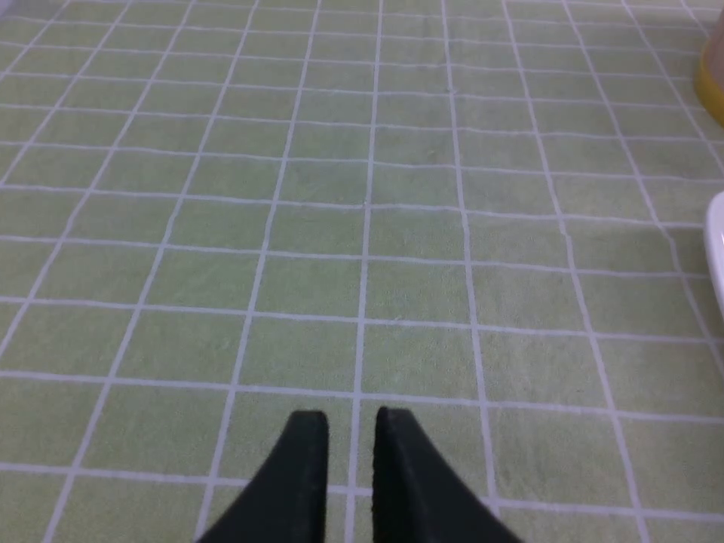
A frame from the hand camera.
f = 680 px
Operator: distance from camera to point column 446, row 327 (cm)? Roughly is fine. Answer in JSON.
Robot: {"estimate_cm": 29}
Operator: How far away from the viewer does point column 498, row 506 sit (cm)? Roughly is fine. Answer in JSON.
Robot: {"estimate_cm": 23}
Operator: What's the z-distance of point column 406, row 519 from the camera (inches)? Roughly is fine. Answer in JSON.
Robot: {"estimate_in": 3}
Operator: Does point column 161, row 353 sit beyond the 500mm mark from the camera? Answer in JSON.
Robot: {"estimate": false}
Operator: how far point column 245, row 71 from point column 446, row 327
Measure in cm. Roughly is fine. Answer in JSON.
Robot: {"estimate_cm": 25}
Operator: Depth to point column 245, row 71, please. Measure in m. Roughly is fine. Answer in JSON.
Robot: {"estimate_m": 0.45}
